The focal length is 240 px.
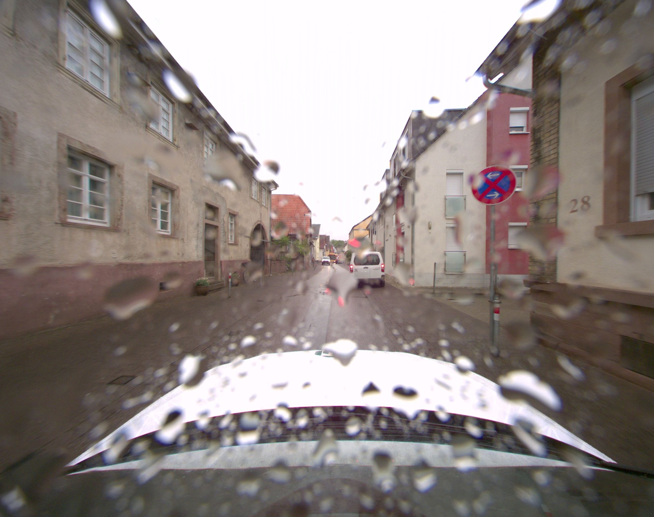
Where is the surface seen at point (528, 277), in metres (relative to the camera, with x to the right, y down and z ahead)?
(3.58, 0.37, 4.43)

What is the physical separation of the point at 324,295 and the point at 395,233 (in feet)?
33.9

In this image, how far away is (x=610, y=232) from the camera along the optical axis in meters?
3.18

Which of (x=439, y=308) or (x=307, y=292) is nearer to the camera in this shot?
(x=439, y=308)

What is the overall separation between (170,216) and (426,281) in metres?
11.6

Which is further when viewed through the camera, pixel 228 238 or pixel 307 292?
pixel 228 238

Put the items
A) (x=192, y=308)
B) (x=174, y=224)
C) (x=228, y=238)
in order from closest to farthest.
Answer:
1. (x=192, y=308)
2. (x=174, y=224)
3. (x=228, y=238)

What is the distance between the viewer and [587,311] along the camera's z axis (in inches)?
138

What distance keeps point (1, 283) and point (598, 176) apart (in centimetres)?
890

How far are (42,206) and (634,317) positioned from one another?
29.7 feet

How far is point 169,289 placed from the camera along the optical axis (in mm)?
7728

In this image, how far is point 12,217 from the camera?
3.95 m

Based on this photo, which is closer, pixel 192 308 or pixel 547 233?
pixel 547 233

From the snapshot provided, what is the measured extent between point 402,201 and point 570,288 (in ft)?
43.0

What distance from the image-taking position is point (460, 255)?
500 inches

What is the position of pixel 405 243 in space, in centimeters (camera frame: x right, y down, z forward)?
(453, -83, 1496)

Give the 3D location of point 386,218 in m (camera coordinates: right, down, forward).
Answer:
(5.01, -3.47, 22.27)

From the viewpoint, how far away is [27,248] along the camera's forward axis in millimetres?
4126

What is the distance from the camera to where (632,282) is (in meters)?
2.98

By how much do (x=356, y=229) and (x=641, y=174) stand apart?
61101mm

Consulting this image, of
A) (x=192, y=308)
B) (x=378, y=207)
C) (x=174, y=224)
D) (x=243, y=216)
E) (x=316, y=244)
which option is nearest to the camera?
(x=192, y=308)

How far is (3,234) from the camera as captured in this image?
3.85 metres

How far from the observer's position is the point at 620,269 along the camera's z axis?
312 centimetres
